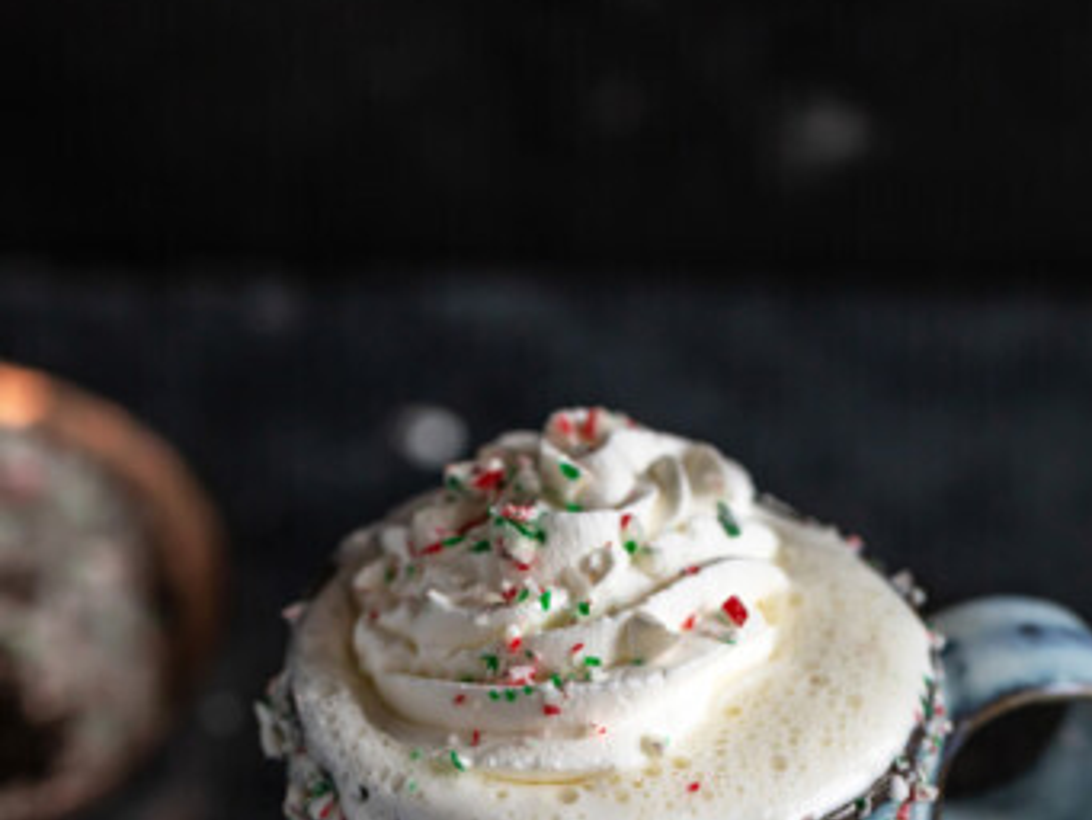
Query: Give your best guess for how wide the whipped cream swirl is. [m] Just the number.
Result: 0.055
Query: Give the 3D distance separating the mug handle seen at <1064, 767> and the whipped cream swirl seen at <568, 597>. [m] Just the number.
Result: 0.094
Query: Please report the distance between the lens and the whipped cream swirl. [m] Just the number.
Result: 0.470
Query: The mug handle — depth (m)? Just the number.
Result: 0.530
